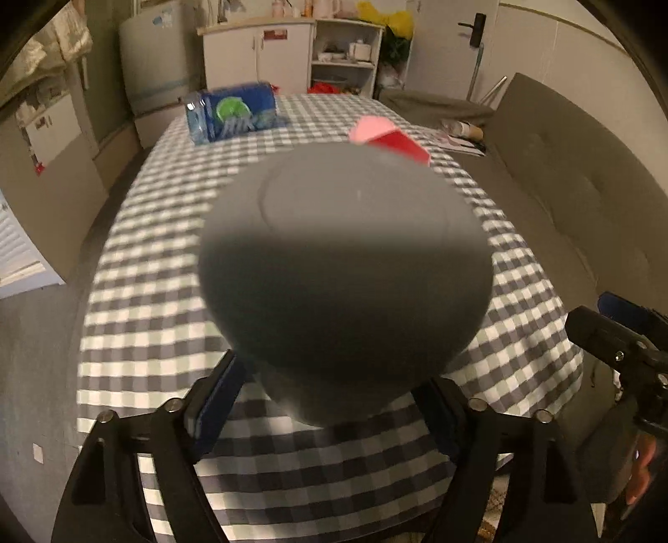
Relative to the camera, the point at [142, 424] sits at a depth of 6.3 cm.
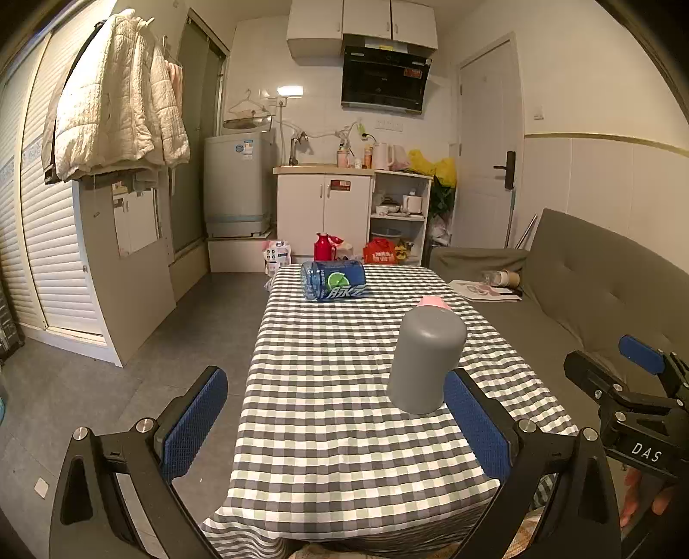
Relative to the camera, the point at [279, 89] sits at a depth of 182.7 cm.
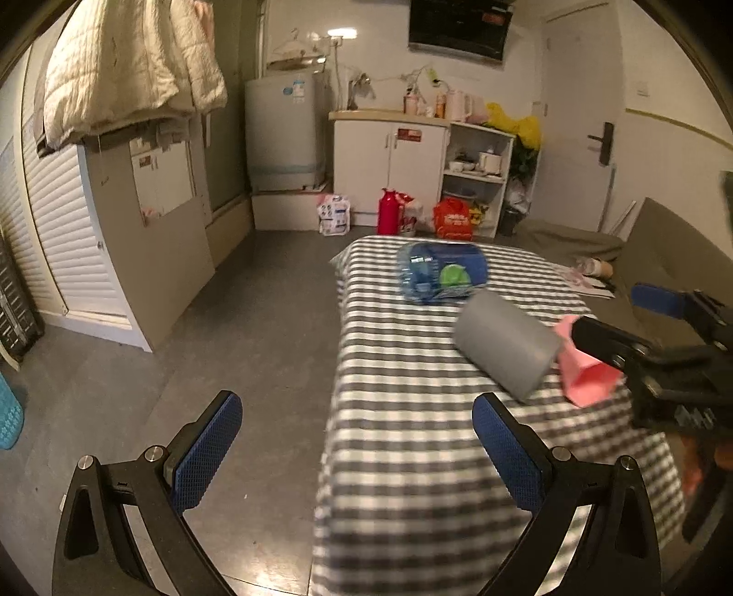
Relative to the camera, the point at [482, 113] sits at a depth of 148.7 cm.
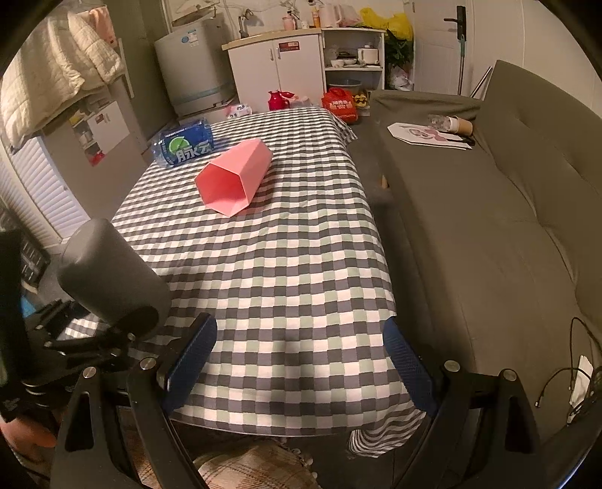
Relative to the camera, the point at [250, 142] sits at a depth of 26.1 cm.
